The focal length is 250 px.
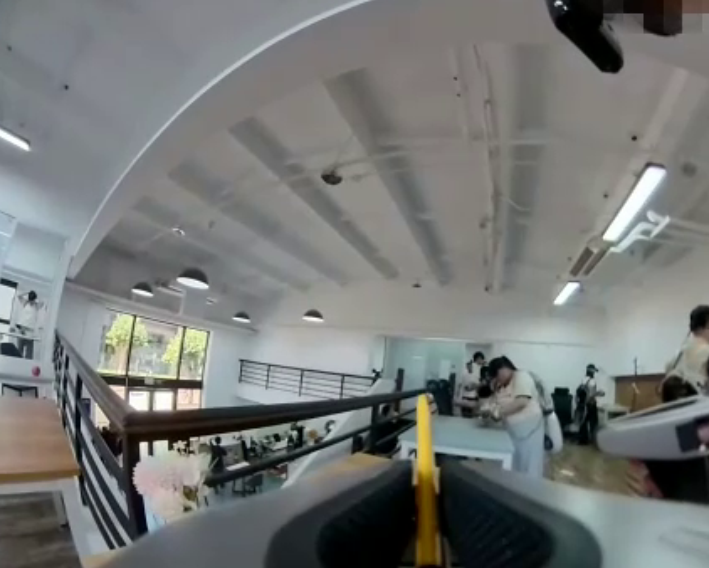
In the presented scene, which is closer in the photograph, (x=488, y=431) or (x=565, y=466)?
(x=488, y=431)

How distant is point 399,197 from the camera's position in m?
3.600

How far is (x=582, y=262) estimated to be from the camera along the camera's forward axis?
8.402ft

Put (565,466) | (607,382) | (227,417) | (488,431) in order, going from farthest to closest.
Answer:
(607,382), (565,466), (488,431), (227,417)

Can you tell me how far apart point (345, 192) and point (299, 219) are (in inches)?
47.39

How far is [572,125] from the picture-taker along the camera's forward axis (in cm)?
169.8

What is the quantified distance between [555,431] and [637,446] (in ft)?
8.693

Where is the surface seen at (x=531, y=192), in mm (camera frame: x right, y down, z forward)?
(2145, -1278, 2705)

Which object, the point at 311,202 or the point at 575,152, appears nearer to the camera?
the point at 575,152

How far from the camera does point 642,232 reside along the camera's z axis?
1599mm

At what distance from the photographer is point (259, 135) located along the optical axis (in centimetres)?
319.4

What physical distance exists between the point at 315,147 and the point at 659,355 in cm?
600.9

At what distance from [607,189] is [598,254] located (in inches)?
32.45

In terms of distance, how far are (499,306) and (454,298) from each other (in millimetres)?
1144

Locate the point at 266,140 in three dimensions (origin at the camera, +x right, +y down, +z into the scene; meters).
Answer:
(-1.196, -1.873, 3.276)

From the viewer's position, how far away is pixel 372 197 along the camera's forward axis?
4.055 metres

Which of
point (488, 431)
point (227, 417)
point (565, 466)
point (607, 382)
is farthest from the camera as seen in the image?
point (607, 382)

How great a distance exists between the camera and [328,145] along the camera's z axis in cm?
320.9

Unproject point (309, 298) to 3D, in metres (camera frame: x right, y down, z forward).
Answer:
(-1.283, 0.392, 7.488)

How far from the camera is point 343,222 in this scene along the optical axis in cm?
490.1

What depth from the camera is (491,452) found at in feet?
3.949

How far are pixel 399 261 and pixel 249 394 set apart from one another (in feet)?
18.755

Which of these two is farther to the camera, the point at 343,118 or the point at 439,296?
the point at 439,296
